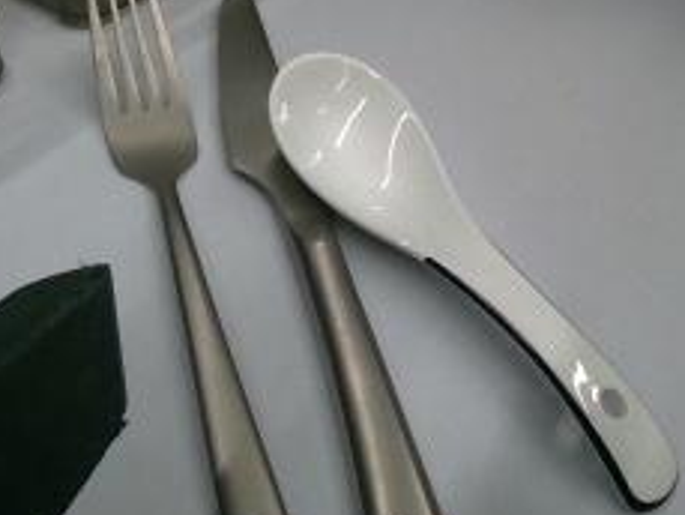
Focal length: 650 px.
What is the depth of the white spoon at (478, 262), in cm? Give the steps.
Actual span ≈ 13.1 cm
Edge pixels: (284, 68), (674, 457)
Span in pixels = √((674 − 284)² + (457 − 68)²) = 551 px
Depth = focal length × actual span ÷ span in pixels = 650 × 13.1 ÷ 551 = 15.5 cm
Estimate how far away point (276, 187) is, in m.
0.170
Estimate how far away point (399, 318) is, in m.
0.155
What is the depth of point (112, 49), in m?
0.204
